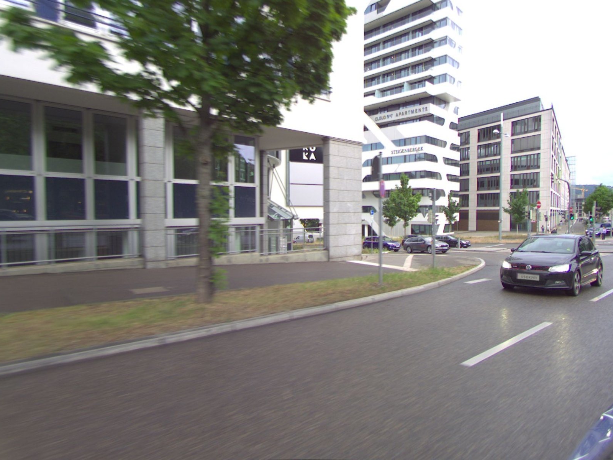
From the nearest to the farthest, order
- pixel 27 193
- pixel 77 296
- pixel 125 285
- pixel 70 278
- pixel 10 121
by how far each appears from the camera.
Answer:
pixel 77 296
pixel 125 285
pixel 70 278
pixel 27 193
pixel 10 121

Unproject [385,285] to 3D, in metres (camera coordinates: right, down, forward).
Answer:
(1.85, 1.23, 8.85)

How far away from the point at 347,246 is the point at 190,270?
779 cm

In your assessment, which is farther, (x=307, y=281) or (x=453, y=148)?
(x=453, y=148)

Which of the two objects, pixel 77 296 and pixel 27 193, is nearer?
pixel 77 296

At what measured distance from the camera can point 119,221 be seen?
12226mm

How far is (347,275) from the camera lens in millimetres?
10745

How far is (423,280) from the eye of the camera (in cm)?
988

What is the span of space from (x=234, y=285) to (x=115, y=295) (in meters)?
2.60

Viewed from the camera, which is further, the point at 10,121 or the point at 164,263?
the point at 10,121

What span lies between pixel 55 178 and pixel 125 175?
192cm

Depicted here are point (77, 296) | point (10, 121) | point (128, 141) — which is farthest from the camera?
point (10, 121)

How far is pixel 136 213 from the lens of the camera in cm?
1267

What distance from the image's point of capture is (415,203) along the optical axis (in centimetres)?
5032

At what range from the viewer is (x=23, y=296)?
7.05m

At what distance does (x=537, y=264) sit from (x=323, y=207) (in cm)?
871

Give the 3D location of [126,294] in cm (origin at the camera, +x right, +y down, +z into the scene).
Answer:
(-359, 124, 762)

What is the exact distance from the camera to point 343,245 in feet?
54.1

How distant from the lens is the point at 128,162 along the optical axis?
40.9 feet

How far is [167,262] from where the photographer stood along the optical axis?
11466 millimetres

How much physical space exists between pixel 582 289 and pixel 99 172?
14.0 m

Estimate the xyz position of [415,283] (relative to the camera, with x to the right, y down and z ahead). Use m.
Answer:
(2.71, 1.27, 9.47)

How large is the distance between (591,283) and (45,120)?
17.2 metres
